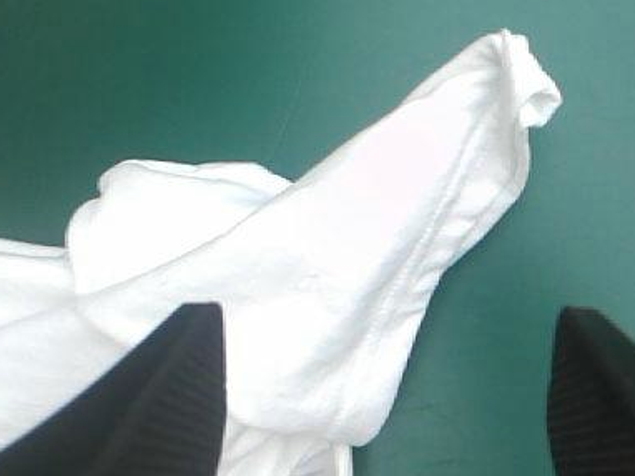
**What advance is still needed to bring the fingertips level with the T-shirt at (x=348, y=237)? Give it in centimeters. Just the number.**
17.1

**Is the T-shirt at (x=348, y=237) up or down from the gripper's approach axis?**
down

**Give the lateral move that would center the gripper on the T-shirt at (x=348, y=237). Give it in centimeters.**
left 1.3

